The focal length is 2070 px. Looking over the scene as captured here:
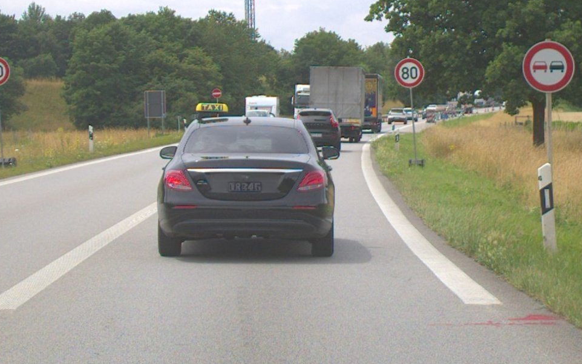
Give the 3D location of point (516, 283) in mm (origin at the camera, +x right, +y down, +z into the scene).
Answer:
(1963, 882, 18103)

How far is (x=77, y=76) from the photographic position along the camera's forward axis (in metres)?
53.4

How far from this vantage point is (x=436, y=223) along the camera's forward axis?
28.2 m

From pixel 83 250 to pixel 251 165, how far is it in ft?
9.69

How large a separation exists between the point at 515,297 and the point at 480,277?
202 centimetres

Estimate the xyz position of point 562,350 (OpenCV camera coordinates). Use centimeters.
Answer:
(171, 105, 1305)

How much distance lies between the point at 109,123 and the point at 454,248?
155ft

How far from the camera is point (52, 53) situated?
2103 inches

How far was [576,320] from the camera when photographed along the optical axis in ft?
48.8

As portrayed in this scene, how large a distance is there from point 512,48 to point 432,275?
54.6 metres

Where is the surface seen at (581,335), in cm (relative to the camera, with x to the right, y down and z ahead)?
(194, 101, 1386)

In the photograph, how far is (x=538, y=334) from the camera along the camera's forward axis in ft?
45.6

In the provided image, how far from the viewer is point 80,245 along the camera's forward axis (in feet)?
76.6

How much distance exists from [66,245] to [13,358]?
10824mm

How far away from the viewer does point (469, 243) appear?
23655 mm

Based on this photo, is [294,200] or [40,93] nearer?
[294,200]

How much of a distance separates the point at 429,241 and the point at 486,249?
2318mm

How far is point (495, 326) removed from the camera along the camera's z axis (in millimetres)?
14503

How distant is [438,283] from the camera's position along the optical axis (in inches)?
708
